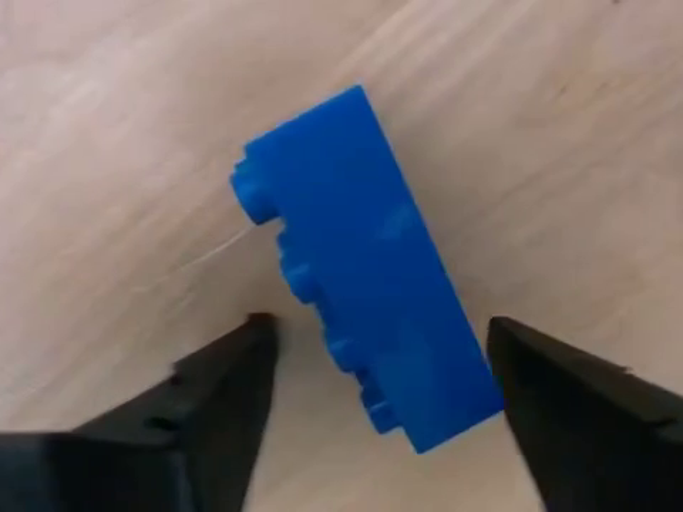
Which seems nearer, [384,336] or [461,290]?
[384,336]

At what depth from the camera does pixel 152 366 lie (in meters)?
0.094

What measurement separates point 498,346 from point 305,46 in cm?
7.1

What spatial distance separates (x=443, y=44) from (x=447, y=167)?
22 mm

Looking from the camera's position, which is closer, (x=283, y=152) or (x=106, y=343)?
(x=283, y=152)

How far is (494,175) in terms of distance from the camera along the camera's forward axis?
0.094 m

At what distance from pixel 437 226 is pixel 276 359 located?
44 mm

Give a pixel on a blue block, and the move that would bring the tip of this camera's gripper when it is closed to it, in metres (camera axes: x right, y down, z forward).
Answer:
(355,242), offset (-0.007, -0.022, -0.035)

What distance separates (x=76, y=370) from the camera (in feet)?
0.299

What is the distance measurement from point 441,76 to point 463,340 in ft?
0.159

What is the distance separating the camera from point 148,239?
0.086 m

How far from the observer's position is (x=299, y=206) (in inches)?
2.80

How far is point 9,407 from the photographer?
0.299 feet

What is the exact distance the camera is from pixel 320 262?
0.073 metres

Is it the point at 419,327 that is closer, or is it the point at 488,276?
the point at 419,327

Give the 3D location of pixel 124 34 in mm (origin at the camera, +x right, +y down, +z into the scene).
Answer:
(-36, -36, 75)

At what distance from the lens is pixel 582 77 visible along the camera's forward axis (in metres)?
0.091

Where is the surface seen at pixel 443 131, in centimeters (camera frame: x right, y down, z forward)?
(2.0, -2.4, 8.9)
